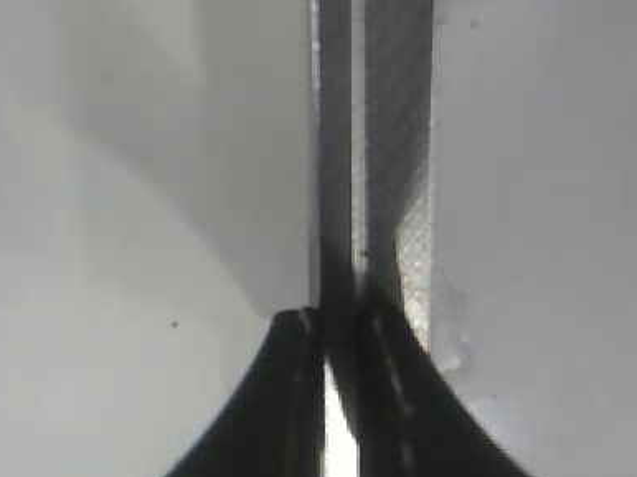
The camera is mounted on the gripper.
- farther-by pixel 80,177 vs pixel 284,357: 4.2 cm.
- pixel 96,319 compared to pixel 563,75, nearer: Pixel 563,75.
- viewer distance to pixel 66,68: 13.5 cm.
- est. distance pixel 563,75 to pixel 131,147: 7.3 cm.
